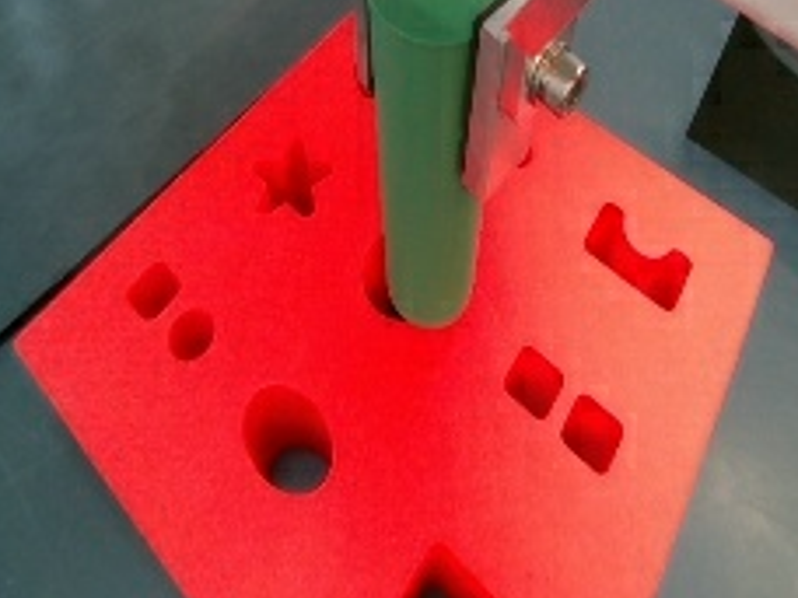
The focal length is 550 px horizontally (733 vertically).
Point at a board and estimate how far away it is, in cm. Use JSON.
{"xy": [386, 487], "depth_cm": 19.1}
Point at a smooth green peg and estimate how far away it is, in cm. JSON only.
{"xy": [432, 120], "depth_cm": 12.9}
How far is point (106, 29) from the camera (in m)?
0.295
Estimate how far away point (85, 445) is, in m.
0.197
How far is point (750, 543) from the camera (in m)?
0.229
